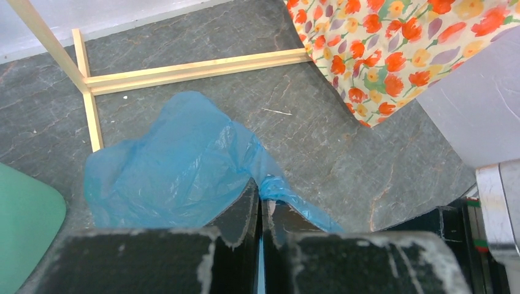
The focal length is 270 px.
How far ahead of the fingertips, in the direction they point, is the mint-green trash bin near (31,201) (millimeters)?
83

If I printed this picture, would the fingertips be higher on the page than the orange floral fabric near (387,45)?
no

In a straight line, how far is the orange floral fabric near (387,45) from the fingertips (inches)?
16.7

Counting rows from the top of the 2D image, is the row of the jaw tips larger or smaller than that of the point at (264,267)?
smaller

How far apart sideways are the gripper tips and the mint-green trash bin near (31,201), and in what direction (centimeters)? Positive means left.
29.7

